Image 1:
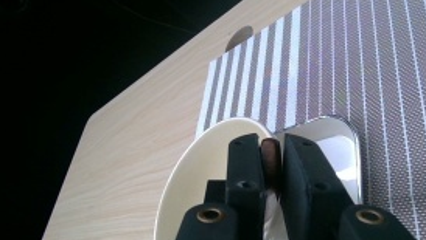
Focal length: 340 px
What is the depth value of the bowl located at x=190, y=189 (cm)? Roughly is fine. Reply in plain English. Along the camera's viewing axis, the bowl located at x=190, y=189 is 27 centimetres out.
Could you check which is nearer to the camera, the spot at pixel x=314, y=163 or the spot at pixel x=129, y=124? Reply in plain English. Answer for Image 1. Between the spot at pixel x=314, y=163 and the spot at pixel x=129, y=124, the lens is nearest to the spot at pixel x=314, y=163.
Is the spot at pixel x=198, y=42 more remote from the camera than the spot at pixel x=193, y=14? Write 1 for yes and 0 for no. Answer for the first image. 0
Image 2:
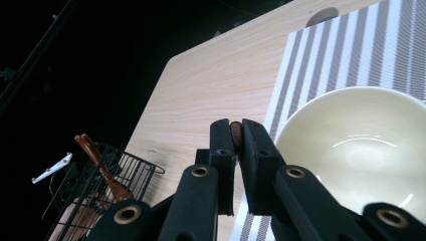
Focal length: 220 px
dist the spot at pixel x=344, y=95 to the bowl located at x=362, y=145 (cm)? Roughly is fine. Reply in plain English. The actual distance between the spot at pixel x=344, y=95 and the bowl located at x=362, y=145 is close to 6 centimetres.
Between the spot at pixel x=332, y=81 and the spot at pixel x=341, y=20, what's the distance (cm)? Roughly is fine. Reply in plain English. The distance of the spot at pixel x=332, y=81 from the spot at pixel x=341, y=20 is about 11 centimetres.
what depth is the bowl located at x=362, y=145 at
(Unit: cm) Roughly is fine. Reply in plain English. The distance between the lens and the bowl located at x=362, y=145 is 21 centimetres.
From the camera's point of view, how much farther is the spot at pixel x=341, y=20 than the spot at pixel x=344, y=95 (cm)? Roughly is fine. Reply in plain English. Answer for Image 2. The spot at pixel x=341, y=20 is more remote from the camera than the spot at pixel x=344, y=95 by 13 centimetres.
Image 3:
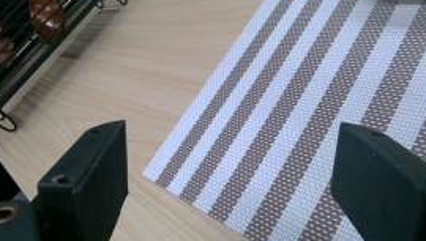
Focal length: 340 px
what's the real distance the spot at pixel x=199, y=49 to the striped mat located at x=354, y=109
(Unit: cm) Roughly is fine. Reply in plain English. The estimated distance from the striped mat located at x=354, y=109 to the spot at pixel x=199, y=49 is 13 centimetres.
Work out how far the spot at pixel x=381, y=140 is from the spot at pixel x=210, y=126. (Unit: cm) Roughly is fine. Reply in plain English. Taking depth into account, the spot at pixel x=381, y=140 and the spot at pixel x=210, y=126 are 12 centimetres apart.
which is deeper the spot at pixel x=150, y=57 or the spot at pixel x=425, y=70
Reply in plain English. For the spot at pixel x=150, y=57 versus the spot at pixel x=425, y=70, the deeper object is the spot at pixel x=150, y=57.
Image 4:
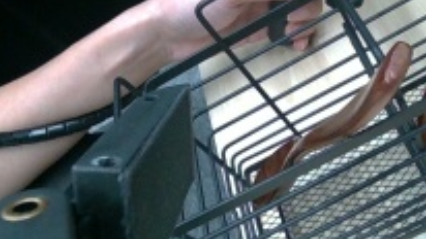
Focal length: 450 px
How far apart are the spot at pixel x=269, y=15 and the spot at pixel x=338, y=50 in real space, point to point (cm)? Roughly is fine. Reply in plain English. distance from the spot at pixel x=269, y=15 to the spot at pixel x=338, y=50 is roughly 15 centimetres
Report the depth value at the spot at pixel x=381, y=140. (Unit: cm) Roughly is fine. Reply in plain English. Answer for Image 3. The depth of the spot at pixel x=381, y=140 is 9 centimetres.
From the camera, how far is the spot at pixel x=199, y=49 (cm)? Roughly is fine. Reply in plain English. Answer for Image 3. The range from the camera to the spot at pixel x=199, y=49 is 26 centimetres.
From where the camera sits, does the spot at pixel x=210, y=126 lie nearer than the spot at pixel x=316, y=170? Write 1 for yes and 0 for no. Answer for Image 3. 0
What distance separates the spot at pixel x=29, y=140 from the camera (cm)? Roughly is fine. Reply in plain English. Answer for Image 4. The camera is separated from the spot at pixel x=29, y=140 by 35 centimetres.
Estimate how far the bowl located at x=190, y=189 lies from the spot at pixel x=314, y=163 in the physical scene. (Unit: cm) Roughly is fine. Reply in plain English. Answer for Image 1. The bowl located at x=190, y=189 lies at a distance from the spot at pixel x=314, y=163 of about 19 centimetres.
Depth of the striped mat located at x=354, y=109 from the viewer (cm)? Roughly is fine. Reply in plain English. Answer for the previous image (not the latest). The striped mat located at x=354, y=109 is at a depth of 16 centimetres.
